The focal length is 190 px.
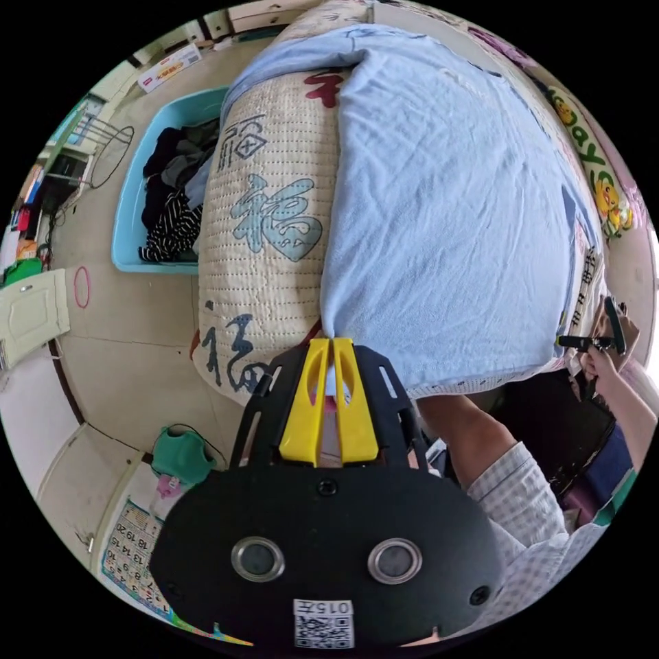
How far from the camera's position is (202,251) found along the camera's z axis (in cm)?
18.5

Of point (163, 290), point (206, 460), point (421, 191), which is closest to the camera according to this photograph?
point (421, 191)

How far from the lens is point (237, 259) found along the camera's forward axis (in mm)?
171

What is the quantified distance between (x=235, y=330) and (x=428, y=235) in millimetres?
226

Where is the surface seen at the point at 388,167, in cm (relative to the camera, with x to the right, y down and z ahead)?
(5.7, -16.8, 14.2)

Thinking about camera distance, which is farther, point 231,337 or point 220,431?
point 220,431

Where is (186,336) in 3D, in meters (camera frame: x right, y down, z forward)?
(-0.649, 0.002, 0.716)

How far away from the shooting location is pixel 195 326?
707 millimetres

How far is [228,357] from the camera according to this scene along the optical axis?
0.659 ft

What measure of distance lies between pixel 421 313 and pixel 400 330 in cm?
3.1

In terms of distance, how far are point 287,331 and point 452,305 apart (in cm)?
18.7

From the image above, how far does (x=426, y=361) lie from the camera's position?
21.5 centimetres

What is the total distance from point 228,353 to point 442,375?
0.266 metres

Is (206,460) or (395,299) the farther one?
(206,460)

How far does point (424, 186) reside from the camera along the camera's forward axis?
0.152m

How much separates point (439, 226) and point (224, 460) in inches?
57.16

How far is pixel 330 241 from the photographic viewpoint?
16.1 centimetres

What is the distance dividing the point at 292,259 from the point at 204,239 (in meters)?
0.115

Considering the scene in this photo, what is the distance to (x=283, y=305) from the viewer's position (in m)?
0.188

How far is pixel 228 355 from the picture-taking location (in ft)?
0.655

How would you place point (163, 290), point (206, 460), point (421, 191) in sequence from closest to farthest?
point (421, 191) < point (163, 290) < point (206, 460)

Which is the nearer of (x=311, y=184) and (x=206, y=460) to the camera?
(x=311, y=184)

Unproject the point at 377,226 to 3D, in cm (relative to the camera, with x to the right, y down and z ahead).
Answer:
(4.3, -10.2, 15.9)
